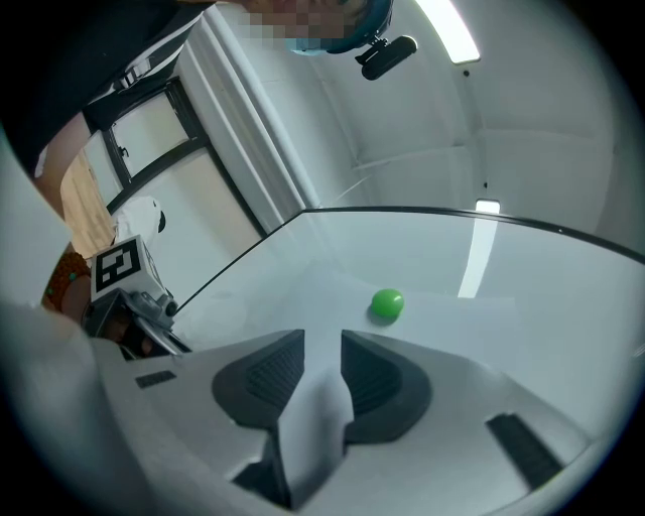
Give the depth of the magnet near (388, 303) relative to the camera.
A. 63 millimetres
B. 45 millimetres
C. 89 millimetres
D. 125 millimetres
D.
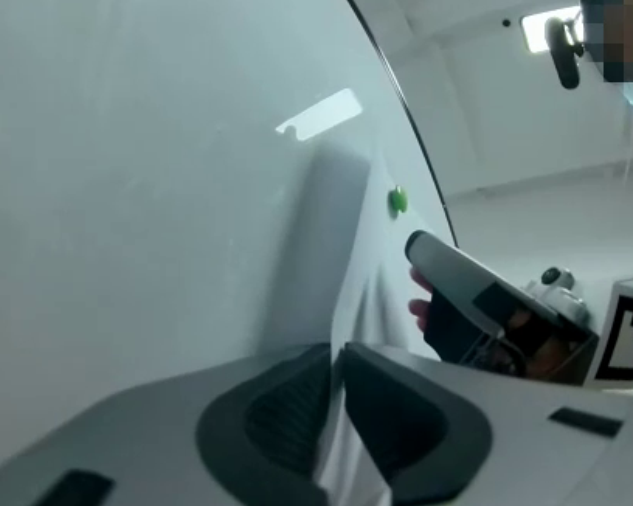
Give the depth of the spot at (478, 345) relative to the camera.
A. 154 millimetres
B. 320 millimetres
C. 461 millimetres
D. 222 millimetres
A.
